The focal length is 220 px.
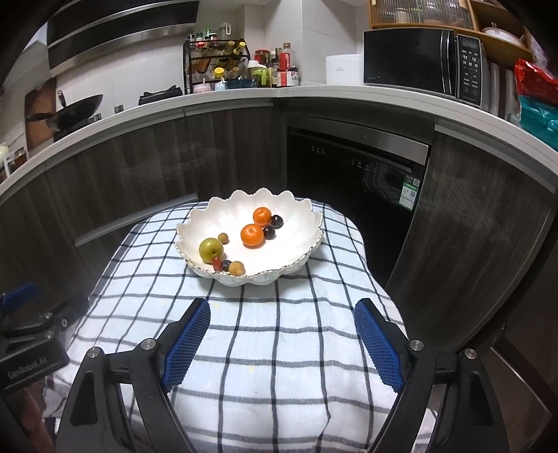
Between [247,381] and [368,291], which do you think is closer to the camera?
[247,381]

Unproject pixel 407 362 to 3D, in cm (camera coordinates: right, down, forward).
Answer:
(4.8, 4.7, 6.3)

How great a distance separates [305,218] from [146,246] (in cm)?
37.8

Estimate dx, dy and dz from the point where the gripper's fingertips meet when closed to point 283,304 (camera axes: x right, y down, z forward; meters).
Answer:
(0.001, 0.063, 0.198)

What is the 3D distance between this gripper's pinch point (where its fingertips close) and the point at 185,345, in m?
0.067

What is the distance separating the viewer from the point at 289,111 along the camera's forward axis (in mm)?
742

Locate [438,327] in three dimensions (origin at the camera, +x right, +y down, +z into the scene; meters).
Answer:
(0.453, 0.252, 0.461)

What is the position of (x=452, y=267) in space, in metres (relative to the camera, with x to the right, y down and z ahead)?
(0.412, 0.064, 0.398)

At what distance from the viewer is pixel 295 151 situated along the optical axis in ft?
2.659

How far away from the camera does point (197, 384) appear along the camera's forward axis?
214 millimetres

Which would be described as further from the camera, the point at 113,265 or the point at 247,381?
the point at 113,265

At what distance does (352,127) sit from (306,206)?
303 millimetres

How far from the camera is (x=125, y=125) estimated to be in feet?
1.647

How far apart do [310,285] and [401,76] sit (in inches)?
26.84

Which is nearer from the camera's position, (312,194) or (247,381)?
(247,381)

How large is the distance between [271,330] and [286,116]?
2.623 feet

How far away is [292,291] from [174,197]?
2.113 ft

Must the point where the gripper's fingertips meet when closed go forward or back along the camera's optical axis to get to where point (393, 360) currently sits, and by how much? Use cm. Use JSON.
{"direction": "back", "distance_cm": 6.3}

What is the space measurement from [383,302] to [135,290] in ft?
1.466

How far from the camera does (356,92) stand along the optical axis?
43.4 centimetres

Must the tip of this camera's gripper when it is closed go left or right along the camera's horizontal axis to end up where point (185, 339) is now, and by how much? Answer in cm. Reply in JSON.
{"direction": "left", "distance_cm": 4.3}

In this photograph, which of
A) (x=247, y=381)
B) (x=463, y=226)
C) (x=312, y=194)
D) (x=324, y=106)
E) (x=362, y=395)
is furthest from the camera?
(x=312, y=194)

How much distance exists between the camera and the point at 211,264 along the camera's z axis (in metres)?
0.386

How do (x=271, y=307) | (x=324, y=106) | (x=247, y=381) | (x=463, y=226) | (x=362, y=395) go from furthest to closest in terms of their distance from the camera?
(x=324, y=106) > (x=463, y=226) > (x=271, y=307) > (x=247, y=381) > (x=362, y=395)

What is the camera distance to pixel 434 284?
0.458 meters

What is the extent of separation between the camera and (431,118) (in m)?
0.326

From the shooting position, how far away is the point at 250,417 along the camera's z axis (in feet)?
0.602
